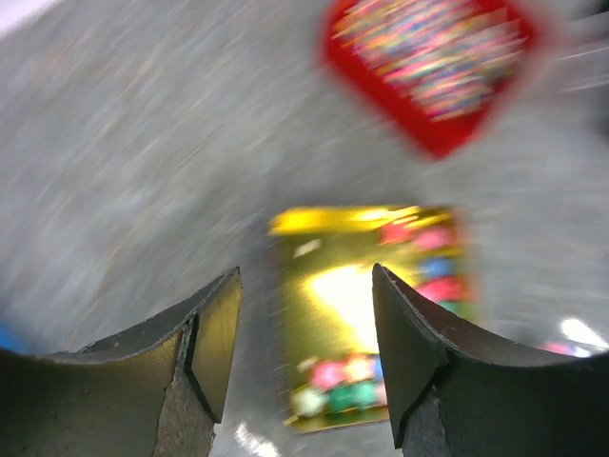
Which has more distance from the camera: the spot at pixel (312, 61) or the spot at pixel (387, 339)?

spot at pixel (312, 61)

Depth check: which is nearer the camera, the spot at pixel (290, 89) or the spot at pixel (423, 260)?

spot at pixel (423, 260)

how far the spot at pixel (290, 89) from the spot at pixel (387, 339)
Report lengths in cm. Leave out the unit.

34.1

